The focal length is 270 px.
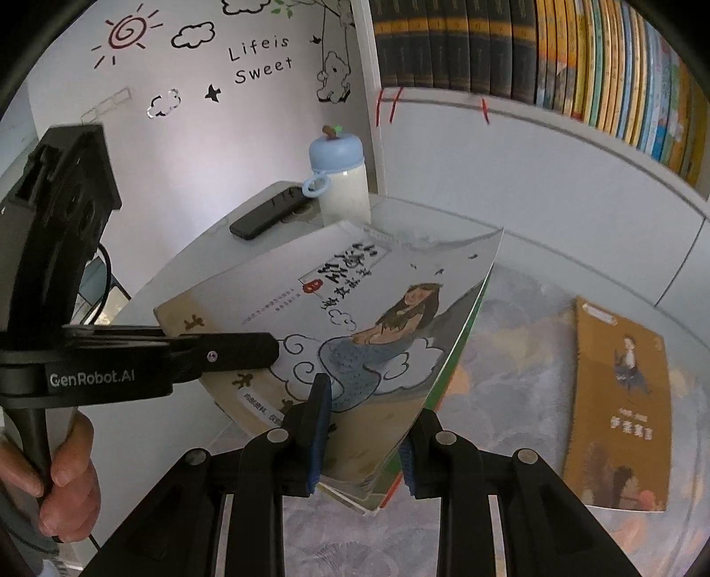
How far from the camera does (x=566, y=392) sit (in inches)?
7.12

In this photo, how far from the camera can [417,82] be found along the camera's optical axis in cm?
25.5

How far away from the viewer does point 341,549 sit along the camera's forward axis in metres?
0.14

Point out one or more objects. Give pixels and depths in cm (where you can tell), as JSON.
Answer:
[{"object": "white bookshelf", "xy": [510, 111], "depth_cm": 21.1}, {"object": "mermaid cover", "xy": [355, 311], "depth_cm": 17.3}, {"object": "brown paperback", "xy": [621, 409]}]

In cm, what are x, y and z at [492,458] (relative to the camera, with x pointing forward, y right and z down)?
(6.9, 4.2, 4.4)

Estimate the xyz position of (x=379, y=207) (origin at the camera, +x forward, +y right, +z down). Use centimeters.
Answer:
(40.5, 3.4, -16.7)

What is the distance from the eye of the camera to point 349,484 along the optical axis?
3.57 inches

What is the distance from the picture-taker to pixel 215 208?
4.013 ft

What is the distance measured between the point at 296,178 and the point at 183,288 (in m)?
1.50

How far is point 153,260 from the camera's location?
105.1 cm

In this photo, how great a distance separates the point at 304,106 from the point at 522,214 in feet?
5.34

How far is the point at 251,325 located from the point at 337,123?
1972 mm

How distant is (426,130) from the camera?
29.4cm

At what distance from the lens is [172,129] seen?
0.81m

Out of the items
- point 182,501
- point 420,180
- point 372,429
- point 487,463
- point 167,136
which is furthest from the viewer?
point 167,136

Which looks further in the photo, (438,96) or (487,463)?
(438,96)

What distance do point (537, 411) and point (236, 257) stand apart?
1.364 feet

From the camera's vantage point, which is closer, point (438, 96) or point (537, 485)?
point (537, 485)
